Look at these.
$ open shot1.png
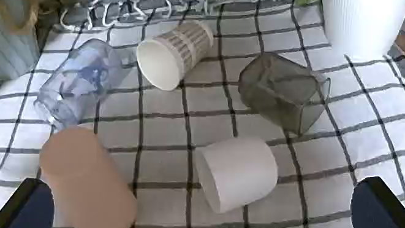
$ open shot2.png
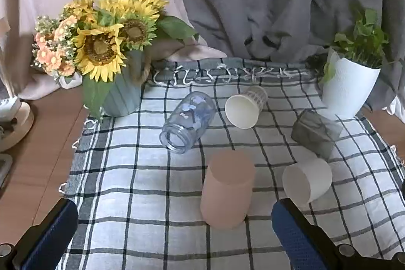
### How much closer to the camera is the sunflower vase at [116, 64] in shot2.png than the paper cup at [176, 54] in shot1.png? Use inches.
4.6 in

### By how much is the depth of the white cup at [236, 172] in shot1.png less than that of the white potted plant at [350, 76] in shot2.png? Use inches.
2.8 in

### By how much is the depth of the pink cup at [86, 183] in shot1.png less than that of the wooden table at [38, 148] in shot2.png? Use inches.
7.3 in

